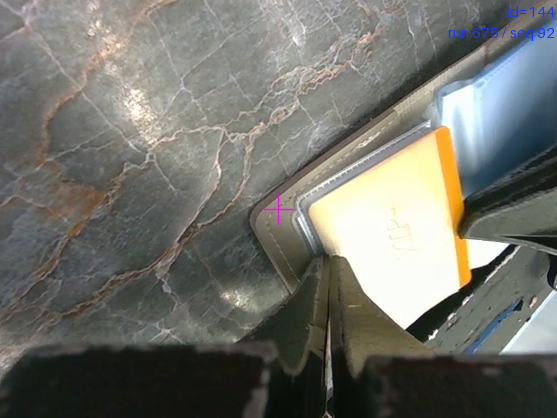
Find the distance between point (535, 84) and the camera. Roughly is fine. About 17 centimetres.
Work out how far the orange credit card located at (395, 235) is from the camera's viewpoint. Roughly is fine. About 16 centimetres.
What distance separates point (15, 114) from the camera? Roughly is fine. About 9 centimetres.
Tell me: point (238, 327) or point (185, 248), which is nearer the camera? Point (185, 248).
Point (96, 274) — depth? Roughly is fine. About 11 centimetres.
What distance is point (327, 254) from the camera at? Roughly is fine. About 15 centimetres.
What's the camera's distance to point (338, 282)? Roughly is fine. About 12 centimetres.
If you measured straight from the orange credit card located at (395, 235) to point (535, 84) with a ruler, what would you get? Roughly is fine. About 9 centimetres.
